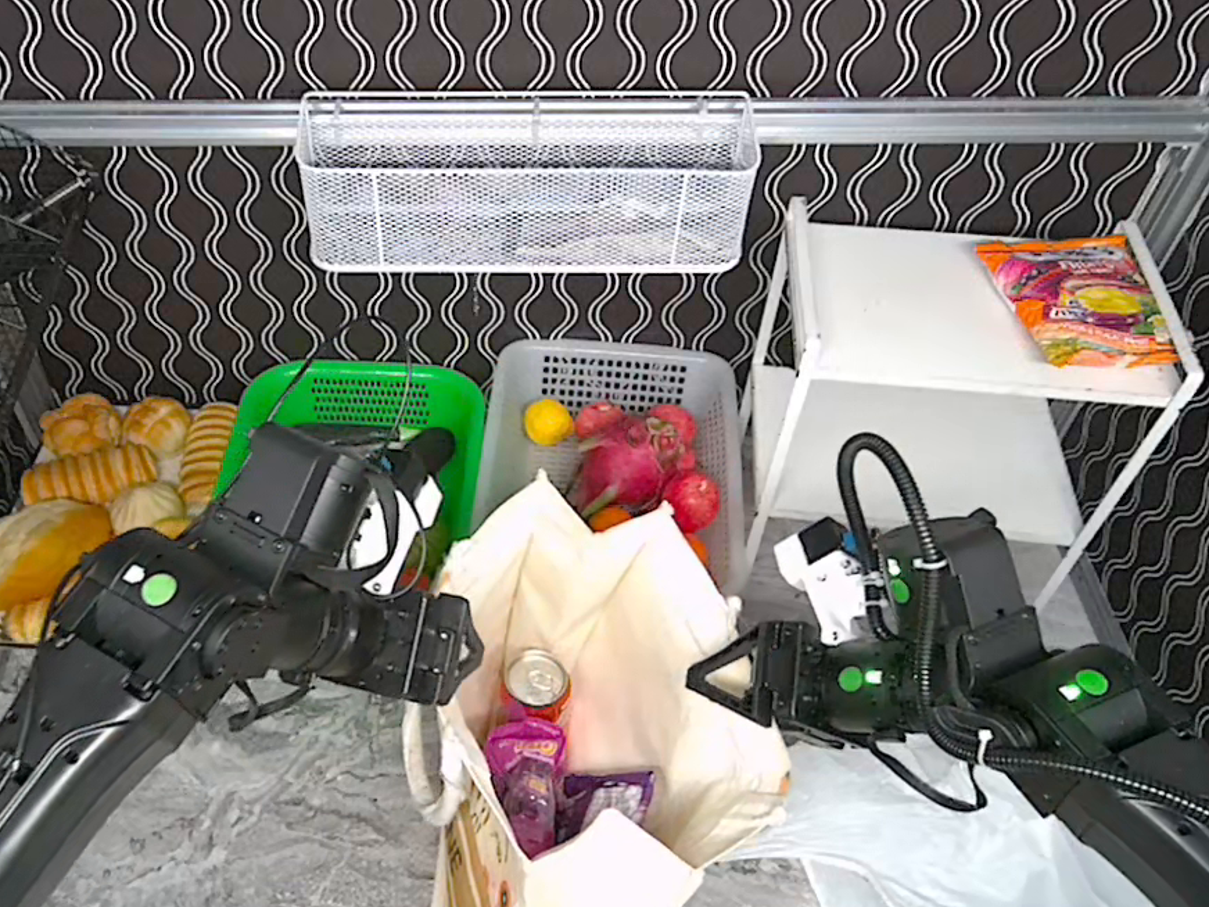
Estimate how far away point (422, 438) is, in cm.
117.5
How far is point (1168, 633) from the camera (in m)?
1.031
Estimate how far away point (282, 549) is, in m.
0.505
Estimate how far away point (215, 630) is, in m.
0.458
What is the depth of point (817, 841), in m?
0.884
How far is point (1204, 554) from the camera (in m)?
0.969
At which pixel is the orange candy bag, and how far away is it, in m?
(1082, 303), 0.811 m
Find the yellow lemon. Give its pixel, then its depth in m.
(546, 420), 1.176 m
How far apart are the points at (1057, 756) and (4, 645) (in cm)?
92.5
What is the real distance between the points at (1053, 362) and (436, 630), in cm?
52.7
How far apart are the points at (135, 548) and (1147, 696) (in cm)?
50.2
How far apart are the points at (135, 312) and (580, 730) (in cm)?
66.8
